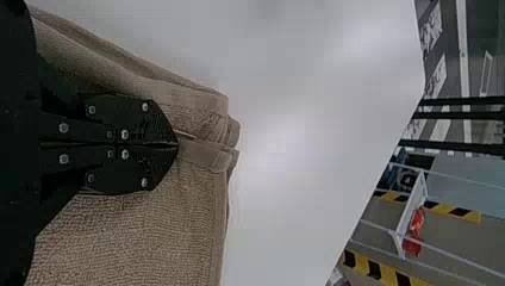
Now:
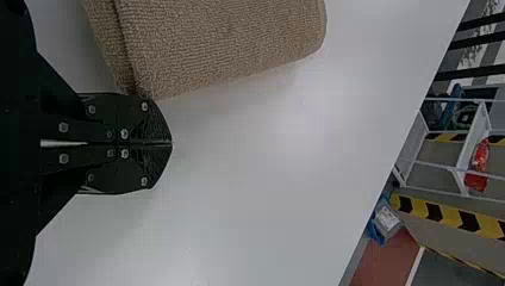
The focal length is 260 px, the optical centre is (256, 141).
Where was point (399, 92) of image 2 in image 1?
[348, 212]
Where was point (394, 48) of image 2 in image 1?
[347, 171]
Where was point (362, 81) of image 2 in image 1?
[313, 210]
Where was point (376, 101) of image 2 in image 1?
[325, 227]
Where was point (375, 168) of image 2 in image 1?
out of view
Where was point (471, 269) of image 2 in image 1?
out of view
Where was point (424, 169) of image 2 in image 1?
[369, 226]
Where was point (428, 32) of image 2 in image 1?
[379, 150]
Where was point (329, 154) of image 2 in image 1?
out of view
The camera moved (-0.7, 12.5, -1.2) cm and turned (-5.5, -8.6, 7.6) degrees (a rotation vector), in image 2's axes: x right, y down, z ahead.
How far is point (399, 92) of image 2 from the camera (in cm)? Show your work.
Same point in image 1: (348, 212)
Lens distortion: small
Without the rotation = (348, 212) rotated by (5.5, 8.6, -7.6) degrees = (400, 174)
Disparity in y = 174 - 92 = 82 px
Pixels from centre = 174 - 141 = 33 px
Depth = (focal length × move down - pixels from centre × move ahead) / disparity = (260 × 12.5 - 33 × (-1.2)) / 82 = (3250 - (-39.6)) / 82 = 3289.6 / 82 = 40.1 cm
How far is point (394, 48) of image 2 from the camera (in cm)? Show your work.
Same point in image 1: (347, 171)
Lens distortion: small
Without the rotation = (347, 171) rotated by (5.5, 8.6, -7.6) degrees = (395, 131)
Disparity in y = 131 - 48 = 83 px
Pixels from centre = 131 - 141 = -10 px
Depth = (focal length × move down - pixels from centre × move ahead) / disparity = (260 × 12.5 - (-10) × (-1.2)) / 83 = (3250 - 12) / 83 = 3238 / 83 = 39.0 cm
